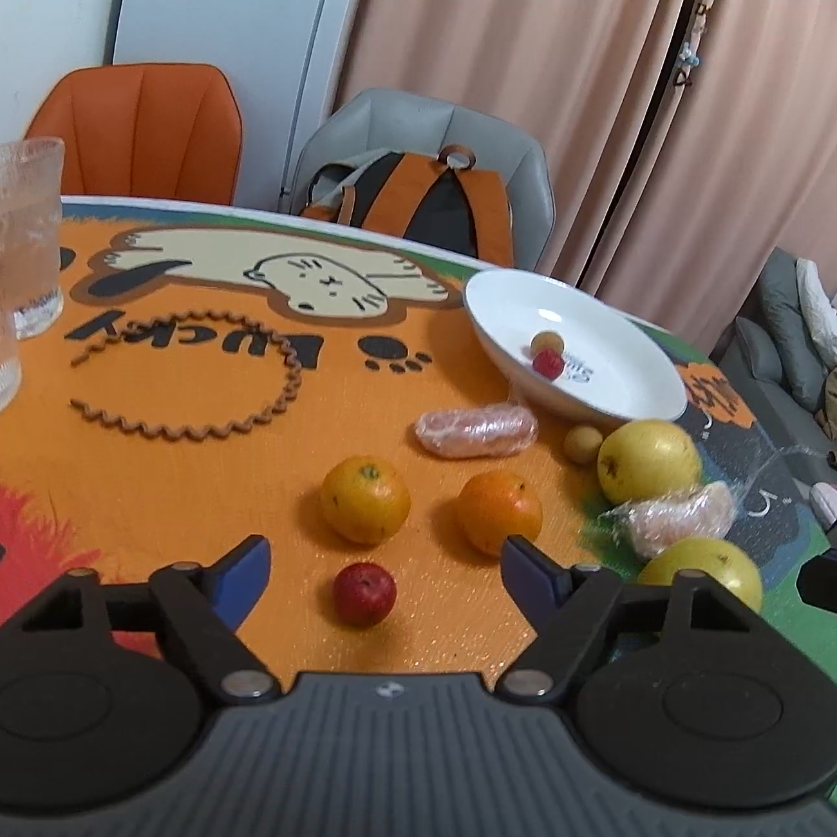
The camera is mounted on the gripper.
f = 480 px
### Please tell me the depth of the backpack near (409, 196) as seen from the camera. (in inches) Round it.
28 in

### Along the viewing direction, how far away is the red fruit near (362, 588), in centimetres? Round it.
18 cm

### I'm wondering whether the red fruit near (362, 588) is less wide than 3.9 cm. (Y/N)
Y

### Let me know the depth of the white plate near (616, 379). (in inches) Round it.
15 in

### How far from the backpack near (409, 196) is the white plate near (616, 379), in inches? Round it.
19 in

